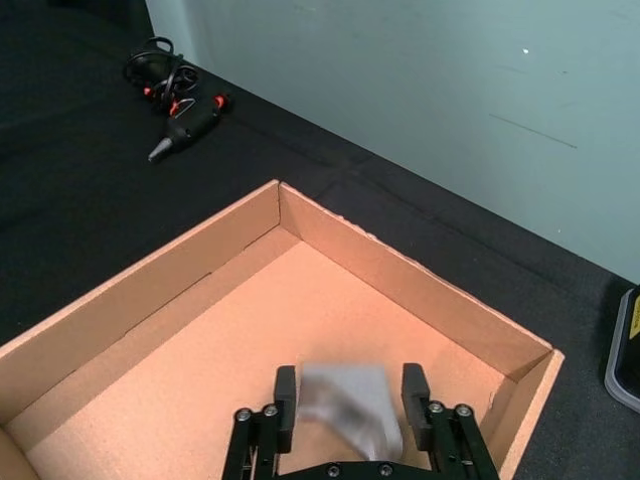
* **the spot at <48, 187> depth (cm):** 31.4
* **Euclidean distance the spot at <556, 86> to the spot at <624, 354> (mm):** 386
